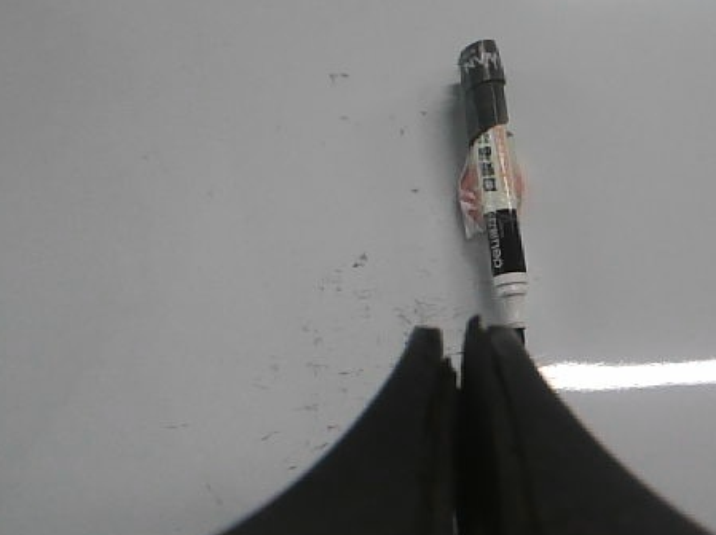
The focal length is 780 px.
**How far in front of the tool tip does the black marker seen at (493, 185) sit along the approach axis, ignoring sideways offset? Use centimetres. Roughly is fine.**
22 cm

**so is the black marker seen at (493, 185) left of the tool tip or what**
no

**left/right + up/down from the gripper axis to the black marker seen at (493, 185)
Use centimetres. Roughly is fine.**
2 cm right, then 4 cm down

